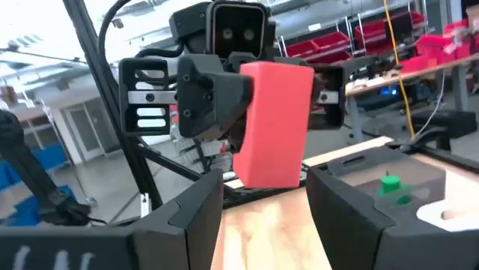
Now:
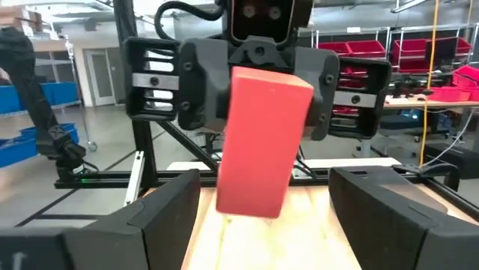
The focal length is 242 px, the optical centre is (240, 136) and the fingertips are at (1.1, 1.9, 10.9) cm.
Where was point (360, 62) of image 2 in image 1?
[319, 67]
